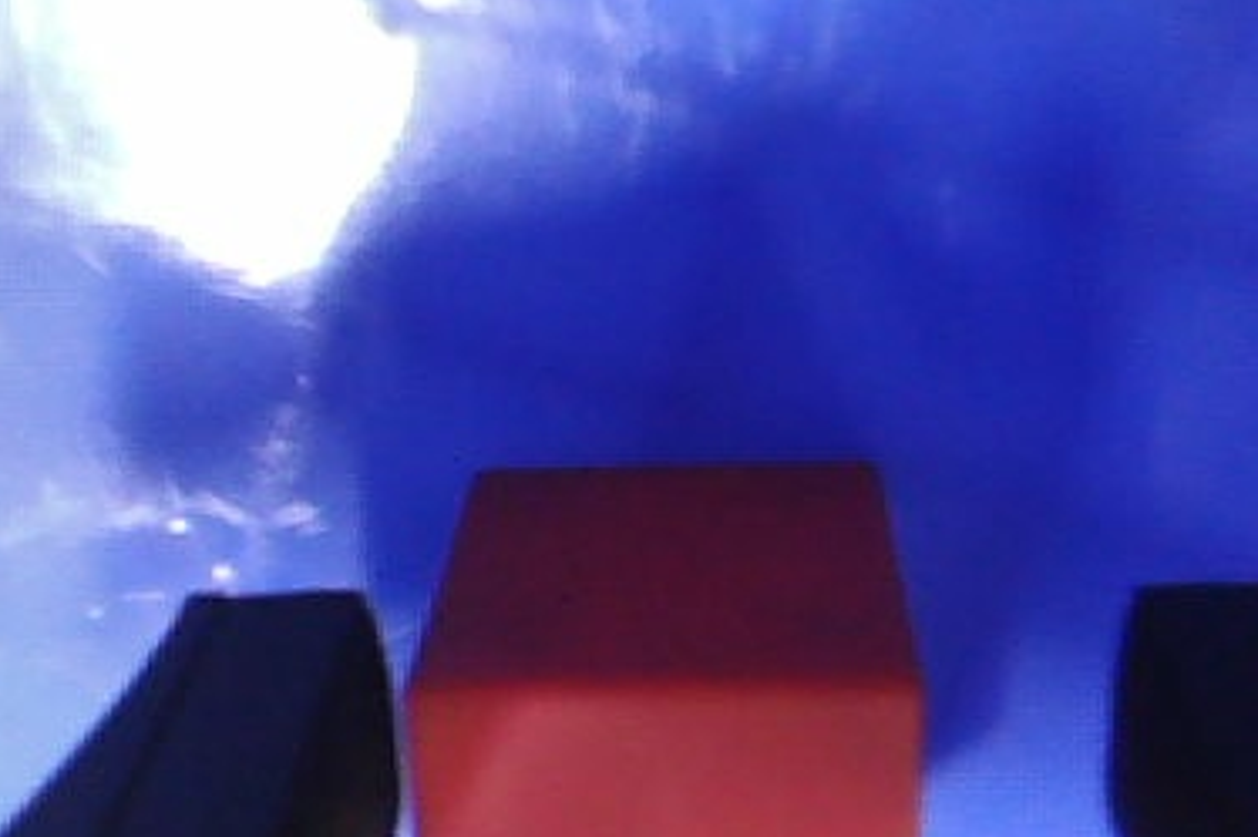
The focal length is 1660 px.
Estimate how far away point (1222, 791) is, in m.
0.11
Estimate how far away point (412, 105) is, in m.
0.14
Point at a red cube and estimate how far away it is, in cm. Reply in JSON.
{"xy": [667, 821], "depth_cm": 11.7}
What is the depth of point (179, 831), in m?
0.10
